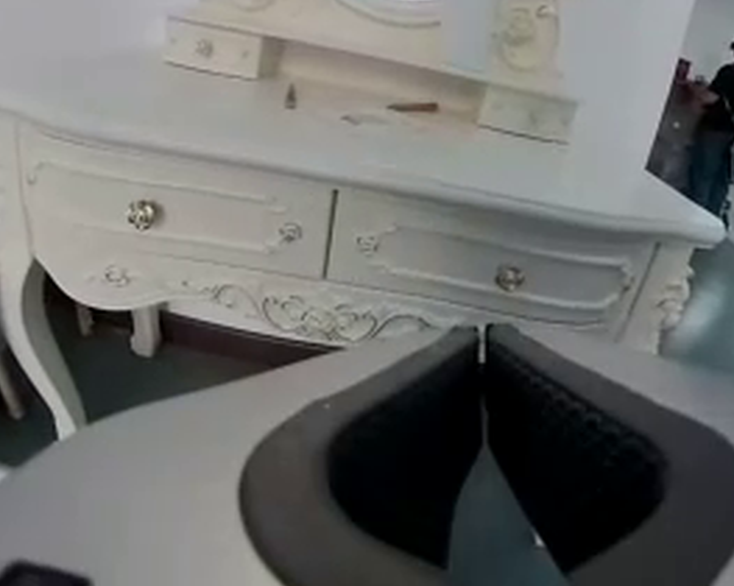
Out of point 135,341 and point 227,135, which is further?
point 135,341

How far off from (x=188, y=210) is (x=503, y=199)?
1.119ft

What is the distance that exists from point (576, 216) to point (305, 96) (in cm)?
43.9

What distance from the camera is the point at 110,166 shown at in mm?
435

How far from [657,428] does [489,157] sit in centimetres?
50.3

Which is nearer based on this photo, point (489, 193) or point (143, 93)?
point (489, 193)

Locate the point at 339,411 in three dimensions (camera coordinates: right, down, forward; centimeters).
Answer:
(-0.5, 2.2, 8.4)

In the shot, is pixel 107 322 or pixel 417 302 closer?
pixel 417 302

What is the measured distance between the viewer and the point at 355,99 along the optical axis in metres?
0.646

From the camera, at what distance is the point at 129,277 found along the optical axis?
0.520 metres

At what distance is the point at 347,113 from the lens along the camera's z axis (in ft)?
1.861

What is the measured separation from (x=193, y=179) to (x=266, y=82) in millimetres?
293

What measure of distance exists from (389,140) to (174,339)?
2.771ft

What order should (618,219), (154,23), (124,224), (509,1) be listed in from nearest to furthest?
(618,219), (124,224), (509,1), (154,23)

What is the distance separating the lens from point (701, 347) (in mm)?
1368

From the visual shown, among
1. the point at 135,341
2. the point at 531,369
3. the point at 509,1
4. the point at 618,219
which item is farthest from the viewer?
the point at 135,341

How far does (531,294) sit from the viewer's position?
48.1 centimetres

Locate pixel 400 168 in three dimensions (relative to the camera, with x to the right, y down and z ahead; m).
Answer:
(0.032, -0.126, 0.425)

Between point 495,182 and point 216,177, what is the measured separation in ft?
0.984

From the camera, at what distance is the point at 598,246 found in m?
0.434

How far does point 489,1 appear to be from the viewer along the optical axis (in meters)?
0.535

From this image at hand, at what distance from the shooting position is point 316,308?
530 mm

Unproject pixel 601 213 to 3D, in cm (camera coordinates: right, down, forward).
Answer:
(25.0, -7.4, 40.5)
